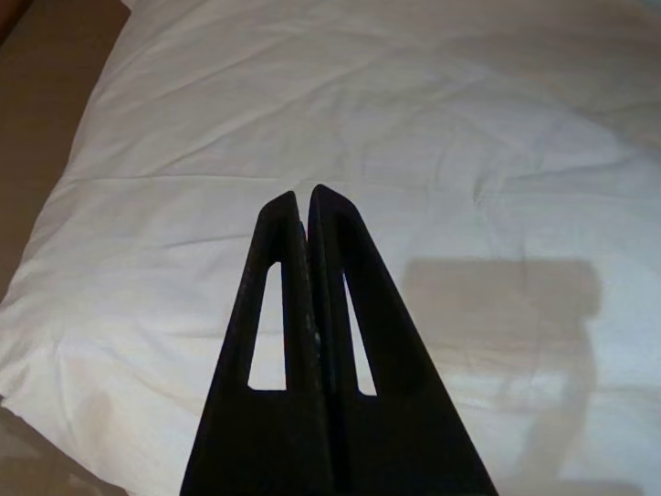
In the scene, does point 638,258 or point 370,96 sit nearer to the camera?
point 638,258

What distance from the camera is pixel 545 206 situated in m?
0.52

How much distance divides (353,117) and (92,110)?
0.28 m

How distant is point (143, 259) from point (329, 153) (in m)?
0.20

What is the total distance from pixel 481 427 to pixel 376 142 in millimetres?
272

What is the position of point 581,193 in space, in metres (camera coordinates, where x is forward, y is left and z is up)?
(0.534, -0.210, 0.047)

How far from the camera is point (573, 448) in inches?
17.00

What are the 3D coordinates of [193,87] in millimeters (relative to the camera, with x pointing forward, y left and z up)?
(621, 149, 173)

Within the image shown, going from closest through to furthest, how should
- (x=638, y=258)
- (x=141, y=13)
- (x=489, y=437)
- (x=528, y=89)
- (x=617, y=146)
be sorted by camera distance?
(x=489, y=437) → (x=638, y=258) → (x=617, y=146) → (x=528, y=89) → (x=141, y=13)

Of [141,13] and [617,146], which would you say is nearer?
[617,146]

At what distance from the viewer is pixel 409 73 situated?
2.179 ft

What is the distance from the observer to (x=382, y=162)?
54.9cm

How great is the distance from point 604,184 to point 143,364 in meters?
0.42

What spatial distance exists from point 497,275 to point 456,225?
54mm

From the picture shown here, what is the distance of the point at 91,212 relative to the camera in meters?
0.48

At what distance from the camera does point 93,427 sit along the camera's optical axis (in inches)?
17.97

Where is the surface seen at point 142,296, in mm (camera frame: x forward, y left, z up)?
(443, 145, -37)

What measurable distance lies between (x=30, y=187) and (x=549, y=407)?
1.32 meters

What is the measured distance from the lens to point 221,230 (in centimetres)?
47.8

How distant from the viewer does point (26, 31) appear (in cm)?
183.5

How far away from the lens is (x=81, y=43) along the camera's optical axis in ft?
5.89

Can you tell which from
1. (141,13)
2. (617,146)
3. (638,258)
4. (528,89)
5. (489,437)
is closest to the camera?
(489,437)

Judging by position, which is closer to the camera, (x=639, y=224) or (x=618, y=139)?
(x=639, y=224)
